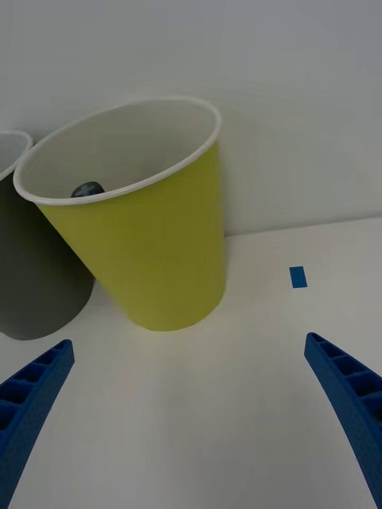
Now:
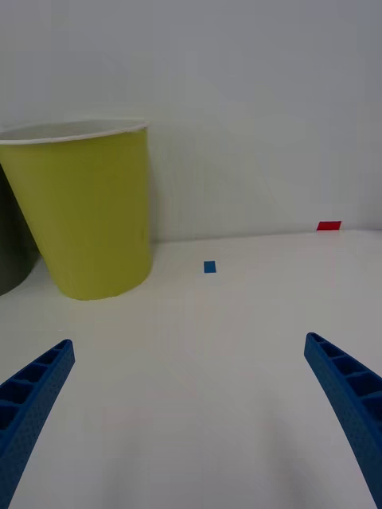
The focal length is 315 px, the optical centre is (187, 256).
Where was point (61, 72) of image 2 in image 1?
[88, 45]
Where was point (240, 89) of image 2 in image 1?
[353, 27]
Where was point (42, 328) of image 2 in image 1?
[118, 376]
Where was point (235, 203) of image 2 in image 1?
[327, 185]
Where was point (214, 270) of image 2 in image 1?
[304, 283]
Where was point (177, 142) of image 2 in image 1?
[251, 119]
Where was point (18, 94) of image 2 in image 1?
[39, 84]
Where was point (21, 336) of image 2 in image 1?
[97, 387]
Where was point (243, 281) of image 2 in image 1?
[344, 302]
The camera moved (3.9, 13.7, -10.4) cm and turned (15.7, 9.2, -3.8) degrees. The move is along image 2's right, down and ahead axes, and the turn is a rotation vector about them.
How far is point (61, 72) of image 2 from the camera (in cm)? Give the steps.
Same point in image 1: (88, 45)
Lens distortion: too large to triangulate
Estimated depth ≈ 46.5 cm
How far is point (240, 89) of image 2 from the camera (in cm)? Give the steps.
Same point in image 1: (353, 27)
Lens distortion: too large to triangulate
Estimated depth ≈ 48.4 cm
